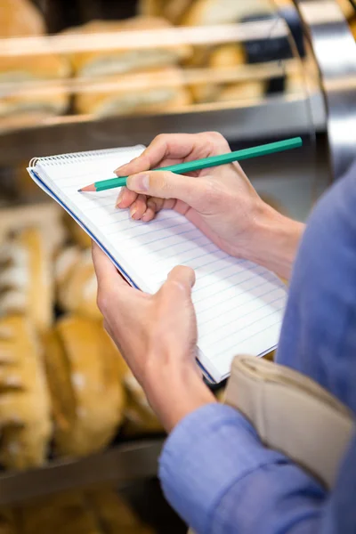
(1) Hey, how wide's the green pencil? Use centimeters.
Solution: approximately 0.7 cm
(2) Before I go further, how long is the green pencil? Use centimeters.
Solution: approximately 17.1 cm
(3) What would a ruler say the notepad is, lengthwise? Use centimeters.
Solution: approximately 22.0 cm
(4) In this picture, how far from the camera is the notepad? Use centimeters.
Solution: approximately 63.5 cm
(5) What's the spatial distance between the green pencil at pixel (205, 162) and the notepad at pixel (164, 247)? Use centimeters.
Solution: approximately 7.1 cm
